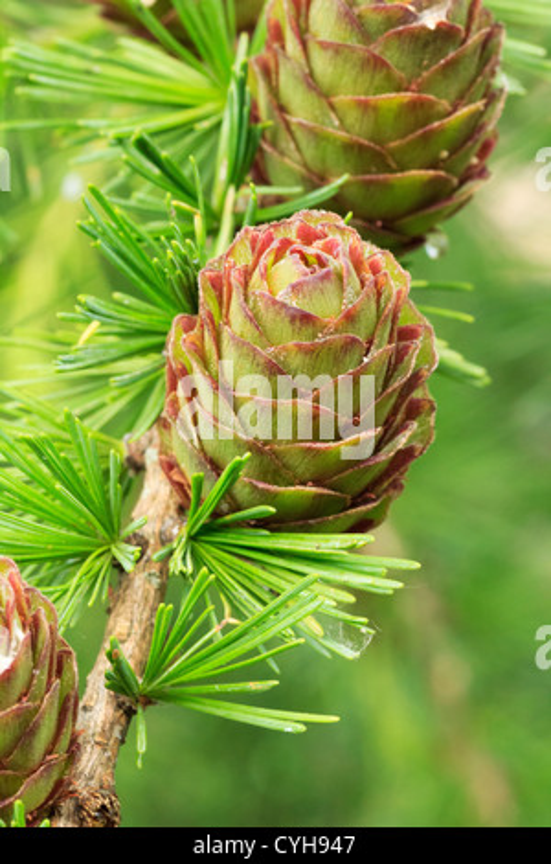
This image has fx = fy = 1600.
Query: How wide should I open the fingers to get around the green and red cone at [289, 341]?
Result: approx. 23 millimetres
